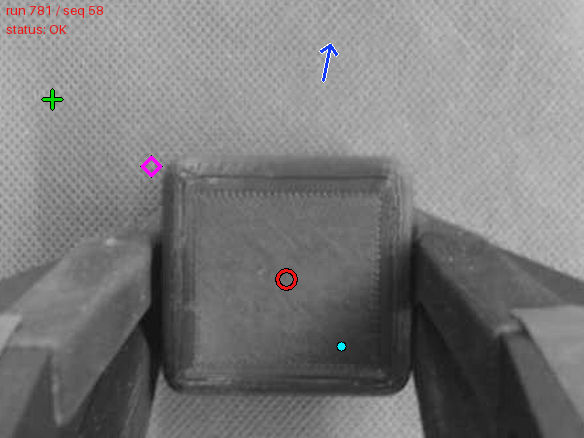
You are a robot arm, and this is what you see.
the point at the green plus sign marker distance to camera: 16.4 cm
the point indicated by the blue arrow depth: 16.6 cm
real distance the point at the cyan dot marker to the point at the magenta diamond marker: 5.6 cm
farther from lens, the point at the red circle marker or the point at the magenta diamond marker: the point at the magenta diamond marker
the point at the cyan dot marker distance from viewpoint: 13.5 cm
